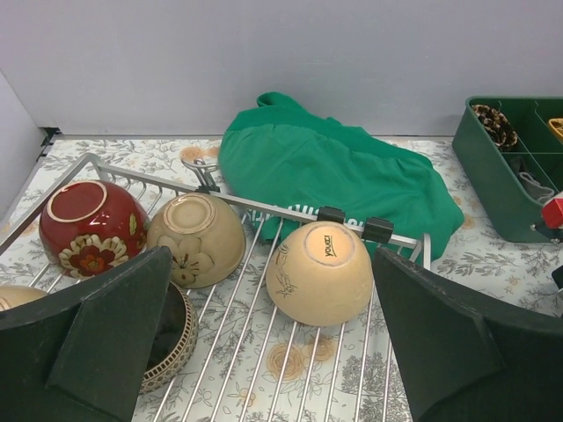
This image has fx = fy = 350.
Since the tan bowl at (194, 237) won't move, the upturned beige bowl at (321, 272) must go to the left in the image to meet it.
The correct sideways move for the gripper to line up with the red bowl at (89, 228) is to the left.
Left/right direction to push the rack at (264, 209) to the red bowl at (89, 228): left.
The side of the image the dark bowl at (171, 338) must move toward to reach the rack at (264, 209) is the right.
